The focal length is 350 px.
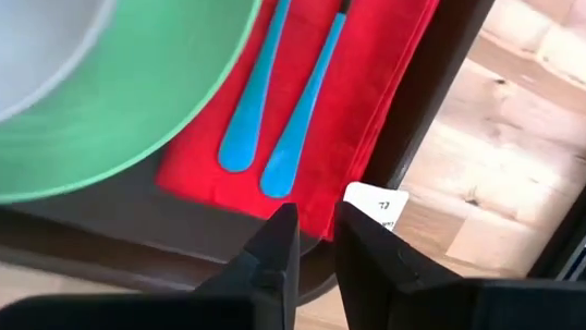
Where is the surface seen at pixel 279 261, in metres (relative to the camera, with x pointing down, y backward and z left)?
(0.018, -0.067, 0.003)

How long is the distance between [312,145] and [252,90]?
0.05 metres

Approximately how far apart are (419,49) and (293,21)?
0.08m

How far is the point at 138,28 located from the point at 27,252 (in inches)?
5.36

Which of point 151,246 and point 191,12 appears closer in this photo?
point 191,12

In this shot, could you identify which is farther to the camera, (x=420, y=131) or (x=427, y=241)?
(x=427, y=241)

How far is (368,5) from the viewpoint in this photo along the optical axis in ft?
0.62

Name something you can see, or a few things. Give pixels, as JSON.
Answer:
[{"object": "small white tag", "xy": [376, 208]}]

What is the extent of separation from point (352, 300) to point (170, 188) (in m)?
0.14

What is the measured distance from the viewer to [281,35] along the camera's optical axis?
183 millimetres

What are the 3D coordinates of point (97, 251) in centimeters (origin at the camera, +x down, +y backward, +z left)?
(5.1, -20.4, 11.6)

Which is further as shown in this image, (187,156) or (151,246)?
(151,246)

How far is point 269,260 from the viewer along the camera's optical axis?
2.66 inches

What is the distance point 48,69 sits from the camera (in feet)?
0.52

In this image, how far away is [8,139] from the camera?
15.9cm

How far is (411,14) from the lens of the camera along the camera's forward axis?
19.3cm

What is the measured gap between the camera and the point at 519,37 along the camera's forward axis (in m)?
0.23

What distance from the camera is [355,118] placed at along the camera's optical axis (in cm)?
20.7
